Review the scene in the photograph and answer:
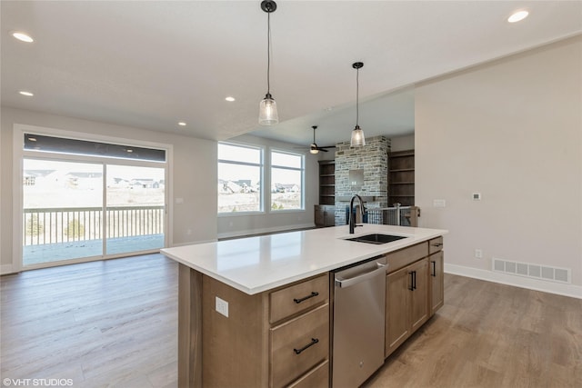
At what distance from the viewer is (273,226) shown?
28.0ft

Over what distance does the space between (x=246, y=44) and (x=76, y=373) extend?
9.29 feet

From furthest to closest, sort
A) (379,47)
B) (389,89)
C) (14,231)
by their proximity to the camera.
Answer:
1. (14,231)
2. (389,89)
3. (379,47)

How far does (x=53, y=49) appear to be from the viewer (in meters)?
2.30

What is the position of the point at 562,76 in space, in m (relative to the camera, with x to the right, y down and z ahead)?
(3.41, -1.47, 3.23)

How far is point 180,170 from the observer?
5.87 metres

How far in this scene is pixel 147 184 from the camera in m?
5.43

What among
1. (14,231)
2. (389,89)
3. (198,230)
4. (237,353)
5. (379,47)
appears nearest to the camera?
(237,353)

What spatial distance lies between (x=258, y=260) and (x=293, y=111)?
313 centimetres

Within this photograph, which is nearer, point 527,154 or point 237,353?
point 237,353

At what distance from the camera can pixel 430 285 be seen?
2.44 metres

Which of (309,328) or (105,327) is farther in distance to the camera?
(105,327)

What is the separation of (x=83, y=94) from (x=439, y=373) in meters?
4.84

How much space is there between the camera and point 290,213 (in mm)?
9047

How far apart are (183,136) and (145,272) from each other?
123 inches

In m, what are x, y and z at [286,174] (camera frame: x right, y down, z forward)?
(-0.14, -0.70, 9.05)

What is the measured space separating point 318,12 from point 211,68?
1333 millimetres

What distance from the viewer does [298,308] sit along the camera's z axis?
4.24ft

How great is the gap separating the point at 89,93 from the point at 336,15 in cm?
326

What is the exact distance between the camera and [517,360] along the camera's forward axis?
1977 millimetres

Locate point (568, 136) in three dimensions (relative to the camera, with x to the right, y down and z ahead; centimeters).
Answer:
(344, -71, 319)

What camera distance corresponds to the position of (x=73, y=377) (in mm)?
1776

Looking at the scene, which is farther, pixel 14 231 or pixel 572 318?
pixel 14 231
